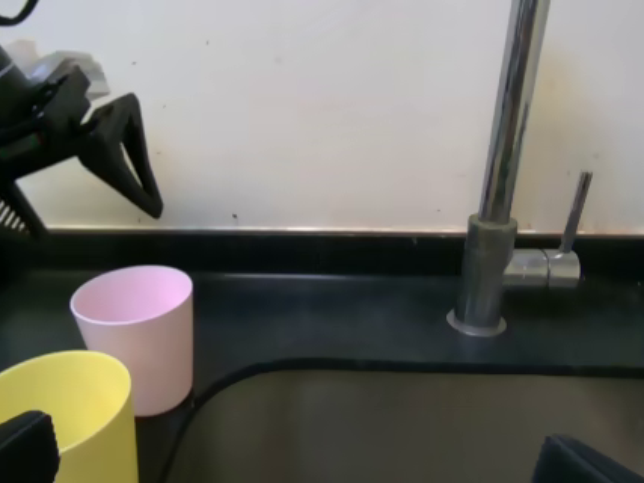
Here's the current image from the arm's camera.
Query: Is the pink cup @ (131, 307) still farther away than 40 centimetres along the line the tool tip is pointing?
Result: No
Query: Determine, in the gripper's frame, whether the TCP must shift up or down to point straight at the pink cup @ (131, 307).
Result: For pointing at the pink cup @ (131, 307), the required vertical shift in the gripper's frame is down.
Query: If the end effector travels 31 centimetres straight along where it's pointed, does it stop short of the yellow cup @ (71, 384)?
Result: No
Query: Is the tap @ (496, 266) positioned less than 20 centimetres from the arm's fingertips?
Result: No
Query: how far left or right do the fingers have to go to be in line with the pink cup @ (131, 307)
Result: The TCP must translate sideways to align with the pink cup @ (131, 307), by 12.1 centimetres left.
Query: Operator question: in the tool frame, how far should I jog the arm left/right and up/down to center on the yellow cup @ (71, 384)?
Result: The sideways and vertical offset from the gripper's axis to the yellow cup @ (71, 384) is 12.6 centimetres left and 10.4 centimetres down.
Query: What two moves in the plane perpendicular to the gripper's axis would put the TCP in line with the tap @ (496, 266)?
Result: The alignment correction needed for the tap @ (496, 266) in the tool frame is 15.1 centimetres right and 9.8 centimetres down.
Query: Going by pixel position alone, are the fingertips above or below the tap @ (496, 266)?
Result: In the picture, the fingertips are below the tap @ (496, 266).
